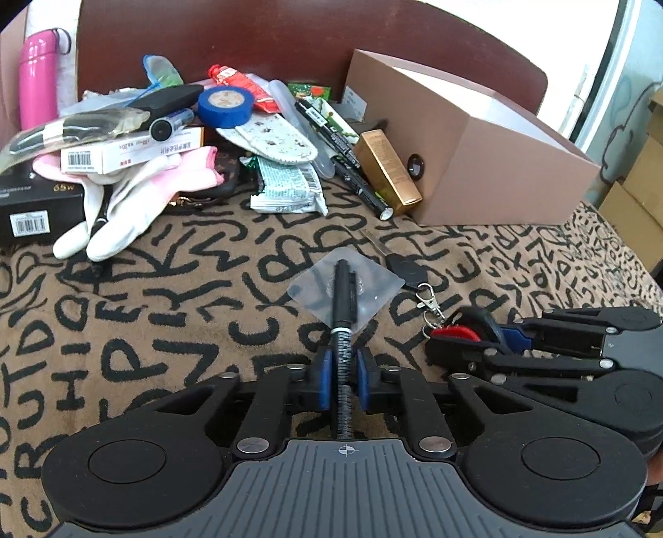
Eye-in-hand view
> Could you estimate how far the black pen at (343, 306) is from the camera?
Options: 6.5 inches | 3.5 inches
6.5 inches
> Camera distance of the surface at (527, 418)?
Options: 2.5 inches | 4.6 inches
2.5 inches
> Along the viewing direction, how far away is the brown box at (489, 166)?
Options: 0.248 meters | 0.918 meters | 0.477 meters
0.248 meters
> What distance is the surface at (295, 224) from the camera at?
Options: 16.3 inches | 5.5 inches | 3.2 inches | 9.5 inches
9.5 inches
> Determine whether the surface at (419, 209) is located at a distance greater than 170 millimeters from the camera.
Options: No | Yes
Yes
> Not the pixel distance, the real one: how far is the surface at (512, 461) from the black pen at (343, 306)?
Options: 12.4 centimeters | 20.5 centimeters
12.4 centimeters
